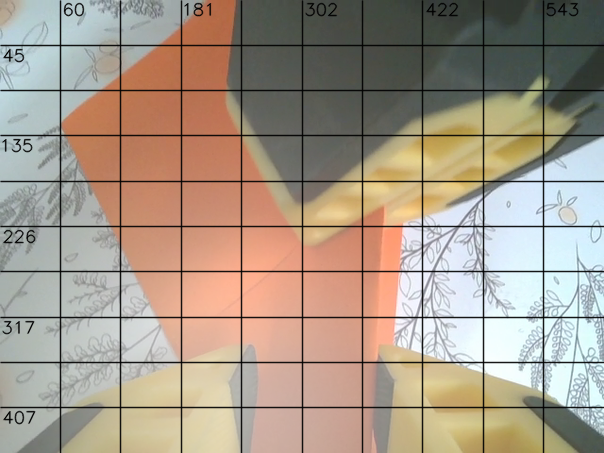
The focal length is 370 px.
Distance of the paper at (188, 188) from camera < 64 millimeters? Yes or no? No
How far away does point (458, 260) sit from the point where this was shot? 138 millimeters
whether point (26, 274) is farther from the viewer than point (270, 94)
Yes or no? Yes
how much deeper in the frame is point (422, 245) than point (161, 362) 26 millimeters
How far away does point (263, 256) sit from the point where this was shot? 113 millimeters
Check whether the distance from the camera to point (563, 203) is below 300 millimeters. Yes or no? Yes
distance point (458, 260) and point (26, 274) 151 millimeters
